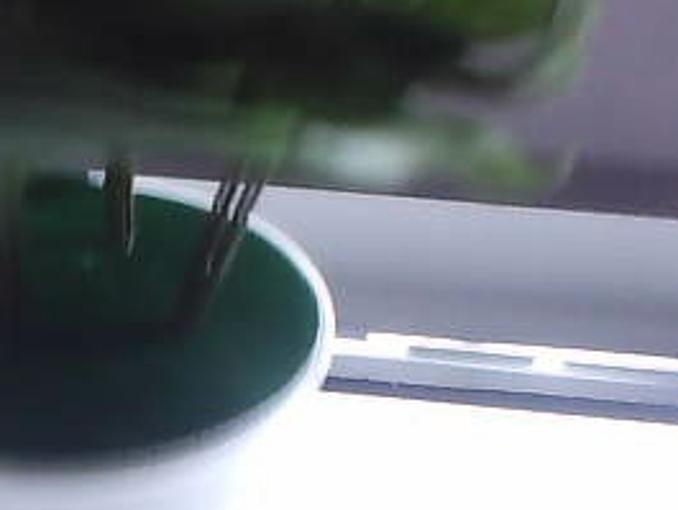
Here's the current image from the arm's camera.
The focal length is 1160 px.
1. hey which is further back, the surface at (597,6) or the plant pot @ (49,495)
Depth comparison of the surface at (597,6) and the plant pot @ (49,495): the farther is the surface at (597,6).
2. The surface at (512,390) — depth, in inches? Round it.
In camera coordinates, the surface at (512,390) has a depth of 22 in.
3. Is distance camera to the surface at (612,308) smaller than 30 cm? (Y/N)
N
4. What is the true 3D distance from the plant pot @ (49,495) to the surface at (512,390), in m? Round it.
The 3D distance between the plant pot @ (49,495) and the surface at (512,390) comes to 0.31 m.
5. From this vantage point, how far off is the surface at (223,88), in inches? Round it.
The distance from the camera to the surface at (223,88) is 8 in.
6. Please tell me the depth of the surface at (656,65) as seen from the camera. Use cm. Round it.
Along the camera's viewing axis, the surface at (656,65) is 59 cm out.
